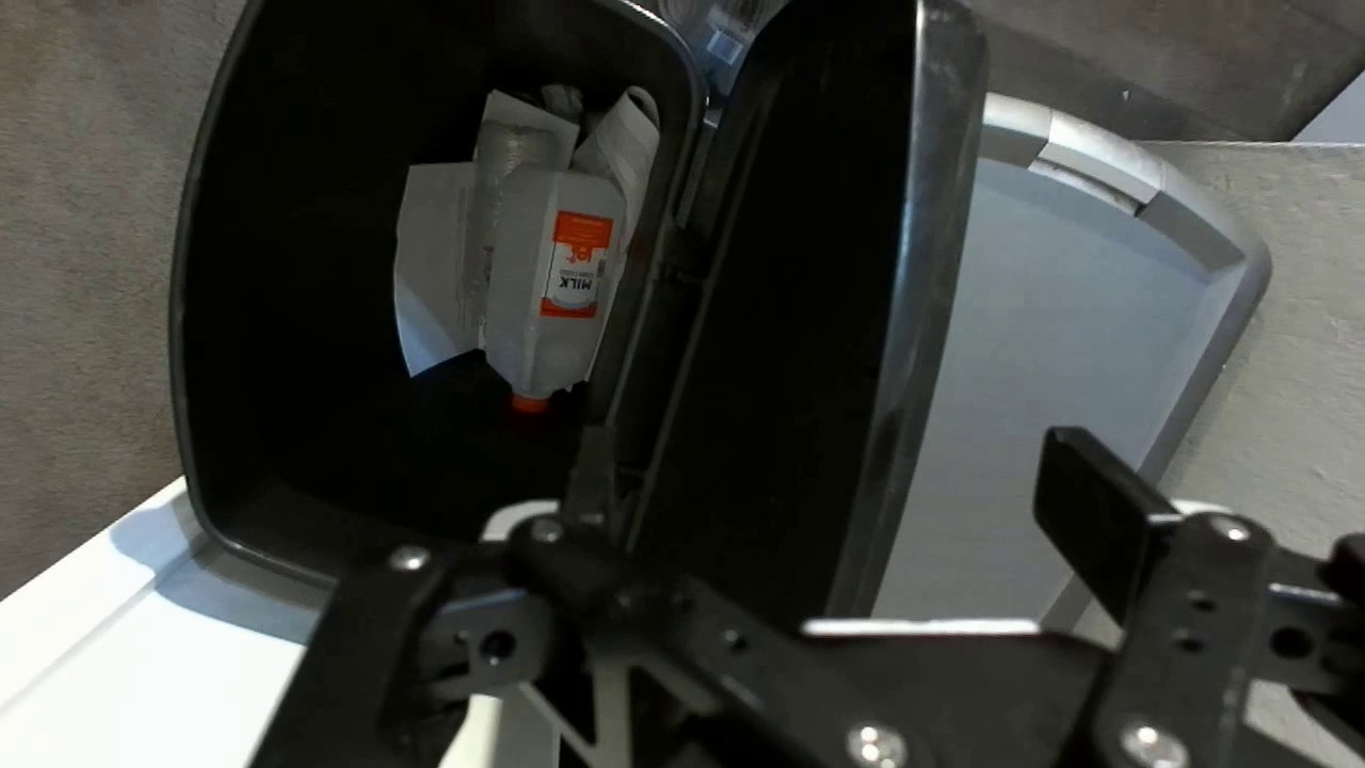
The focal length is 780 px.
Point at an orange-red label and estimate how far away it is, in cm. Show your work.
Pixel: (580, 230)
Opposite edges: (567, 316), (586, 214)
Size in the image = sqrt((586 - 567)^2 + (316 - 214)^2) = 104 px
True size: about 10.1 cm
Distance from the camera = focal length * true size / size in the image = 780 * 10.1 / 104 = 75.8 cm
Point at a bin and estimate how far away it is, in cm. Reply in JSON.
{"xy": [751, 406], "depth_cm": 38.0}
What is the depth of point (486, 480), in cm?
68.7
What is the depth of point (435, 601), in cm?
10.1
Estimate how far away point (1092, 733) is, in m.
0.074
